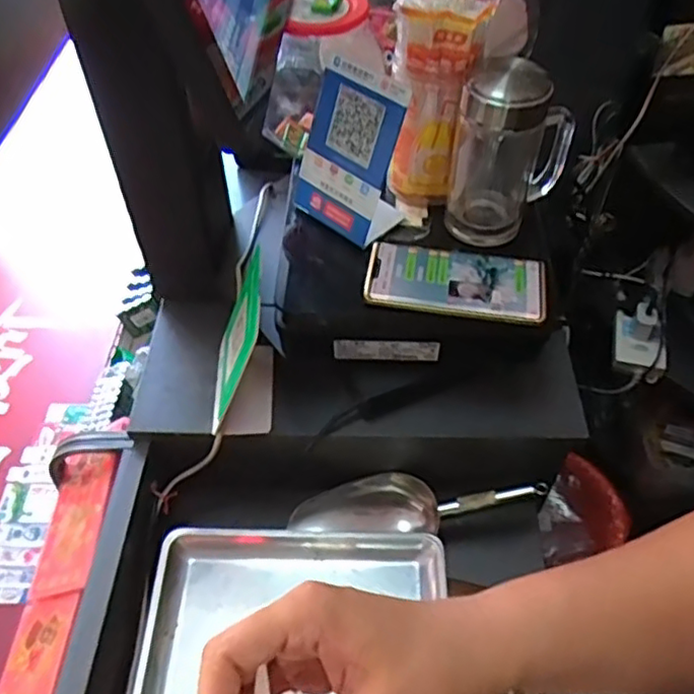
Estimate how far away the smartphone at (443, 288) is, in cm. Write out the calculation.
Edges: (365, 273), (546, 295)
Physical size parallel to the image plane ≈ 17.4 cm
Size in pixels = sqrt((546 - 365)^2 + (295 - 273)^2) = 182 px
Focal length ≈ 660 px
Depth = focal length * physical size / size in pixels = 660 * 17.4 / 182 = 63.1 cm
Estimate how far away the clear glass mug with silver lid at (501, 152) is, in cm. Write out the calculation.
Edges: (525, 58), (491, 247)
Physical size parallel to the image plane ≈ 18.9 cm
Size in pixels = sqrt((525 - 491)^2 + (247 - 58)^2) = 192 px
Depth = focal length * physical size / size in pixels = 660 * 18.9 / 192 = 65.0 cm
